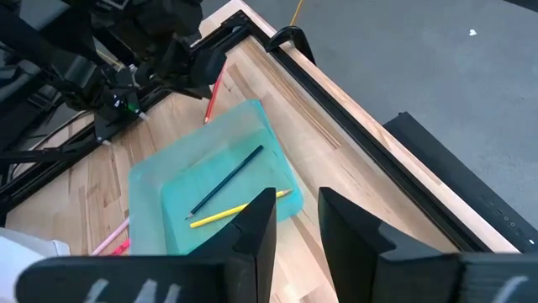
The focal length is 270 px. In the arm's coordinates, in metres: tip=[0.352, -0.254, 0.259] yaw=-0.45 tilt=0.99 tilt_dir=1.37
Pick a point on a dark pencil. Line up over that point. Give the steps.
Dark pencil: at (255, 152)
Where the gripper would land: (366, 286)
Gap right in the picture ≈ -0.145 m
Gap up in the picture ≈ 0.212 m
Picture right, in the arm's axes = (cos(yaw), sin(yaw)) = (cos(-0.45), sin(-0.45)) = (0.900, -0.435)
Picture up, in the arm's axes = (-sin(yaw), cos(yaw)) = (0.435, 0.900)
Move = gap right × picture right + gap up × picture up = -0.145 × (0.900, -0.435) + 0.212 × (0.435, 0.900) = (-0.038, 0.254) m
New position = tip + move = (0.352, -0.254) + (-0.038, 0.254) = (0.314, 0.000) m
Length of the move = √((-0.038)² + 0.254²) = 0.257 m
Lined up before the move (within 0.02 m)? 0.257 ≥ 0.02, so no
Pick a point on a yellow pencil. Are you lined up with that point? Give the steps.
Yellow pencil: at (282, 193)
Where the gripper would land: (366, 286)
Gap right in the picture ≈ -0.098 m
Gap up in the picture ≈ 0.131 m
Picture right, in the arm's axes = (cos(yaw), sin(yaw)) = (cos(-0.45), sin(-0.45)) = (0.900, -0.435)
Picture up, in the arm's axes = (-sin(yaw), cos(yaw)) = (0.435, 0.900)
Move = gap right × picture right + gap up × picture up = -0.098 × (0.900, -0.435) + 0.131 × (0.435, 0.900) = (-0.031, 0.161) m
New position = tip + move = (0.352, -0.254) + (-0.031, 0.161) = (0.321, -0.093) m
Length of the move = √((-0.031)² + 0.161²) = 0.164 m
Lined up (within 0.02 m)? 0.164 ≥ 0.02, so no
